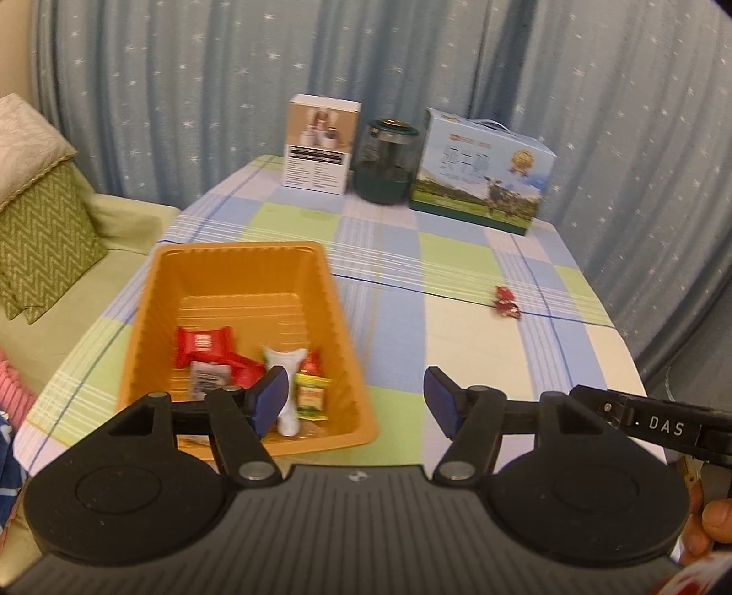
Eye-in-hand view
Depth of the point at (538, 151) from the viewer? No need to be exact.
58 centimetres
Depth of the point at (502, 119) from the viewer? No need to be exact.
73 centimetres
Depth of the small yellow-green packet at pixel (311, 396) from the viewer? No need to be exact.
31 centimetres
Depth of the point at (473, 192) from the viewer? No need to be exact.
66 centimetres
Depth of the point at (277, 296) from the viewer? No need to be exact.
44 centimetres
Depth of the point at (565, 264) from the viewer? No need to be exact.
64 centimetres
